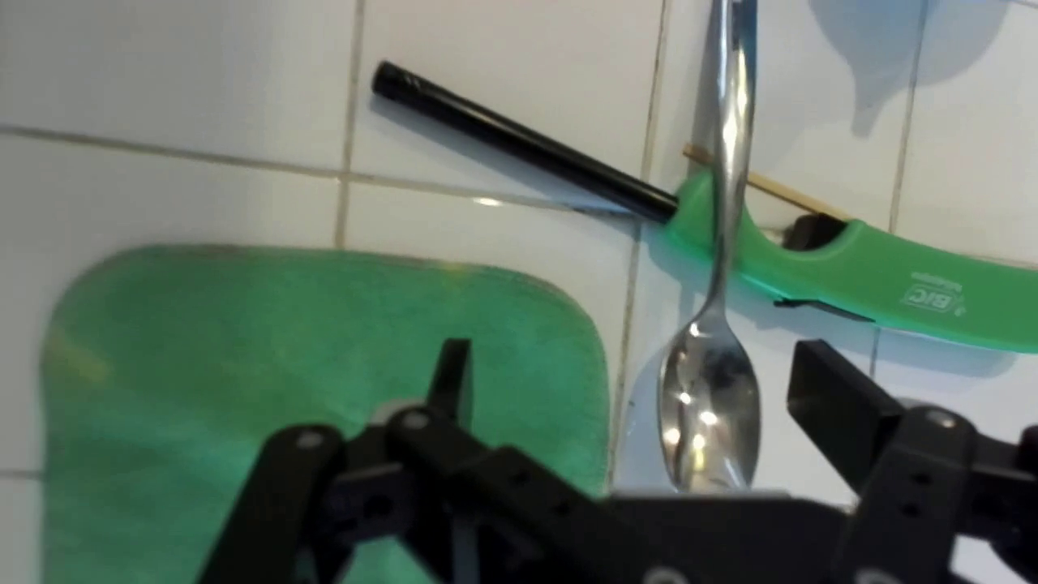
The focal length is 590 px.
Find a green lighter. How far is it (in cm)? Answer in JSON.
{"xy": [876, 276], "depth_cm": 22.9}
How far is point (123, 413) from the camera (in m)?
0.202
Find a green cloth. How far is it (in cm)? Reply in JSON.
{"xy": [283, 348], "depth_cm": 20.9}
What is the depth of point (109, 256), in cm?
20.0
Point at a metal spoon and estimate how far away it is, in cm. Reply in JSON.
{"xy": [709, 397], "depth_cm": 22.6}
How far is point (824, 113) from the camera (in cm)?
24.3
